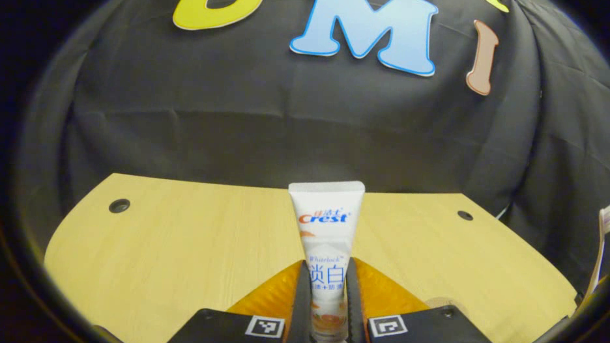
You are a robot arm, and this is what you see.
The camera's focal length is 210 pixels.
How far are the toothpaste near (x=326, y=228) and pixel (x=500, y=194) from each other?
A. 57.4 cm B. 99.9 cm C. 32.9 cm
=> B.
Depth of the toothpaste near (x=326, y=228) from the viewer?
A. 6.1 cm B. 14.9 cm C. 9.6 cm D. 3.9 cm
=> C.
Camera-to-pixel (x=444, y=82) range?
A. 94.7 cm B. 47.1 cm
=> B.
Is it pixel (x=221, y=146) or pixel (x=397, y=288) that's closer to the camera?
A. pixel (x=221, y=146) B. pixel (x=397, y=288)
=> B.
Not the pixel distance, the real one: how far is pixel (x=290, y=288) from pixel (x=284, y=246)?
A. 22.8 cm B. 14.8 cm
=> A.
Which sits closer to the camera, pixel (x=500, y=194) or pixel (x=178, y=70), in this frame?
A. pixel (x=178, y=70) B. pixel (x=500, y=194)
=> A.
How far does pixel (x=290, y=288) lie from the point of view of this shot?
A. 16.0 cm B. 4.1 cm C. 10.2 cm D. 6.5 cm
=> C.
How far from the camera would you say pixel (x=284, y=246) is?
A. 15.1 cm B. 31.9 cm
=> B.
